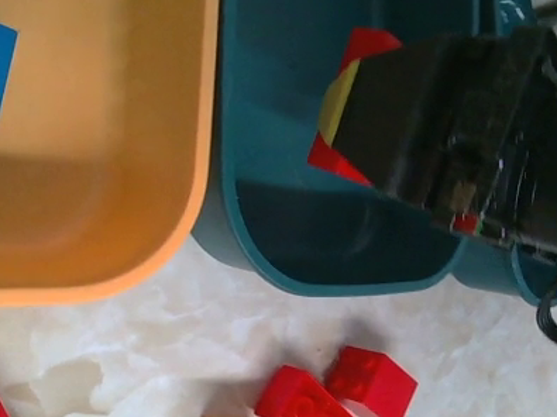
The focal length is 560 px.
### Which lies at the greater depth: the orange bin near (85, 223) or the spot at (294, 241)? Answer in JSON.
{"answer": "spot at (294, 241)"}

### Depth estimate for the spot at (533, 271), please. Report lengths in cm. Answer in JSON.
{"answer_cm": 40.1}

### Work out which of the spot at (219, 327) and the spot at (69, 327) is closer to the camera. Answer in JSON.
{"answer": "spot at (69, 327)"}

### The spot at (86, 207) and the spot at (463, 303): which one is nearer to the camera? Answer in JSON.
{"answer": "spot at (86, 207)"}

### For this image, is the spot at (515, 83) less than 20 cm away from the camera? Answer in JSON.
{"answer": true}

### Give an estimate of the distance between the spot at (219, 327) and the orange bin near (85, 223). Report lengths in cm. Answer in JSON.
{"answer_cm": 8.9}

